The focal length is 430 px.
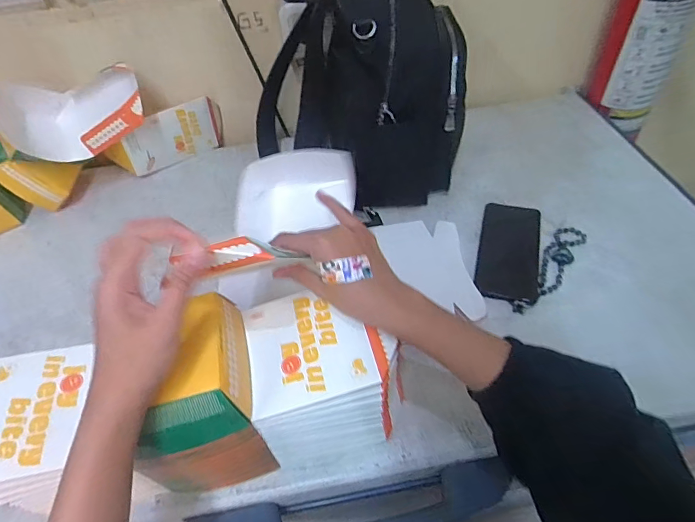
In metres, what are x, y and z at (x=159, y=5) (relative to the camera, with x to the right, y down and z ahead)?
(-0.286, -0.388, 0.648)

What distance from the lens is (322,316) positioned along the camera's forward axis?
0.381 meters

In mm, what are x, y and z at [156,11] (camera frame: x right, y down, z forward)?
(-293, -382, 654)

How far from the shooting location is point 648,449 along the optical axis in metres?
0.323

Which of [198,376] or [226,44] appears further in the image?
[226,44]

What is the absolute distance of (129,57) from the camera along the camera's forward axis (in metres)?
0.697

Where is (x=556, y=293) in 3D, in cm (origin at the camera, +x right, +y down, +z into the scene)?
(26.0, 4.0, 53.0)

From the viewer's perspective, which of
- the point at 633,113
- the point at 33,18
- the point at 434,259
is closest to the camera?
the point at 434,259

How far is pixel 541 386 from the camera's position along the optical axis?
35.1cm

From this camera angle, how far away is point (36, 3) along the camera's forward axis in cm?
61.7

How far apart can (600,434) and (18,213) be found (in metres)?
0.833

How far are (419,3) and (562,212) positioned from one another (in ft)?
1.141

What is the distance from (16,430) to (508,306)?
0.495 metres

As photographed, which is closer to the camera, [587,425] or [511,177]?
[587,425]

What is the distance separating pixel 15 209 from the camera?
26.69 inches

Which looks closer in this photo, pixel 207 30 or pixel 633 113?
pixel 207 30

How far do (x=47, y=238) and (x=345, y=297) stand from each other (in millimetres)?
572

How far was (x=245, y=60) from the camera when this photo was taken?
0.710 metres

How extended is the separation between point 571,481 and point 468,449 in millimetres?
98

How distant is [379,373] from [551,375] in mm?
142

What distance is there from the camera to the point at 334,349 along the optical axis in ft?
1.178

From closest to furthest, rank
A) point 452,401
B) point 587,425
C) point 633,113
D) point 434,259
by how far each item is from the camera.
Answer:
point 587,425, point 452,401, point 434,259, point 633,113

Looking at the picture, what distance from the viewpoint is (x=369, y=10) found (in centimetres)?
48.6
